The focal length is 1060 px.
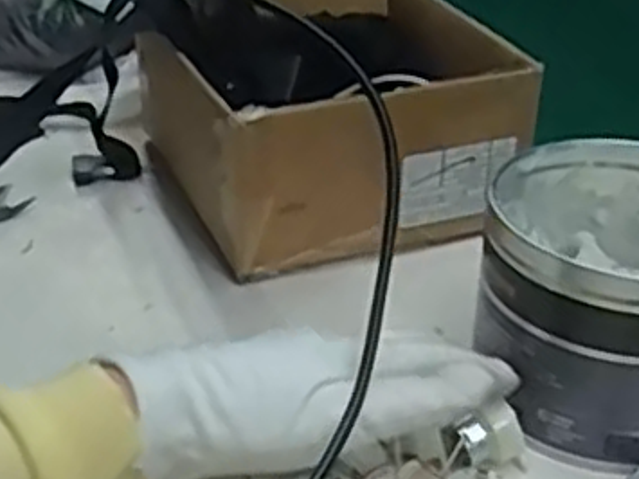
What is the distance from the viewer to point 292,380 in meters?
0.401

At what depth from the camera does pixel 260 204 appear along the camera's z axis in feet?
1.828

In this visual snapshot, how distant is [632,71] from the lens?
1.668 metres

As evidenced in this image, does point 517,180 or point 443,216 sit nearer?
point 517,180

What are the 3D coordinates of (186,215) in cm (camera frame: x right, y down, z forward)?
(-8.4, -1.5, 66.9)

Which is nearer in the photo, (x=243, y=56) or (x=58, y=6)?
(x=243, y=56)

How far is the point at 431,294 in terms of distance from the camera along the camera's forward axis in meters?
0.569

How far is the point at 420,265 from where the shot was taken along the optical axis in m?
0.596

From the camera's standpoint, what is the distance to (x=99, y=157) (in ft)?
2.298

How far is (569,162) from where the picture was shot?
51.4 centimetres

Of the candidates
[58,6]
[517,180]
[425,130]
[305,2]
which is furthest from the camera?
[58,6]

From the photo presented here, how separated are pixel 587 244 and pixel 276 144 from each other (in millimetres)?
169

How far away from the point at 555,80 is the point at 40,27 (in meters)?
1.100

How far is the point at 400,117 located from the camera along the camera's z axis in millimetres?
560

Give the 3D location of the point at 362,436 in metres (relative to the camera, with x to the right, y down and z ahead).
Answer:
(0.016, 0.073, 0.393)

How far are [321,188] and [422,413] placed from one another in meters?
0.211

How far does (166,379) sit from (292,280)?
21.0cm

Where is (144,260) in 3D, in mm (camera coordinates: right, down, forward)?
(-102, 12, 622)

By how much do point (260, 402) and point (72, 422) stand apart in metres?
0.069

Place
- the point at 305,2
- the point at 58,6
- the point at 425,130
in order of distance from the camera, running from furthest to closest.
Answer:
the point at 58,6 > the point at 305,2 > the point at 425,130

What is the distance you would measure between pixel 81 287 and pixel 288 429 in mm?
239

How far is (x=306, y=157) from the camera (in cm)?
56.5

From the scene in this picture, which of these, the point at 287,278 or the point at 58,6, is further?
the point at 58,6
